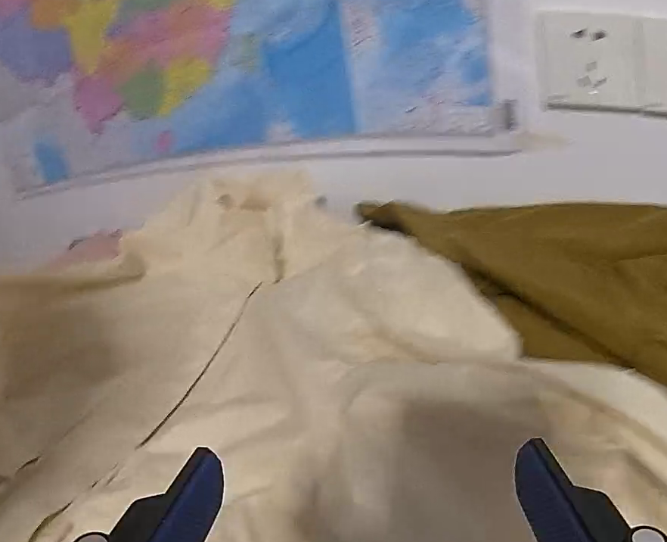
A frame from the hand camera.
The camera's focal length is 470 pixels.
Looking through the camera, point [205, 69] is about 19 inches away.
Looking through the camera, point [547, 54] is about 13 inches away.
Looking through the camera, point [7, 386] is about 15 inches away.
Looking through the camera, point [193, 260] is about 20 inches away.
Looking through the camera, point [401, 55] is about 15 inches away.
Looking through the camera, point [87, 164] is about 26 inches away.
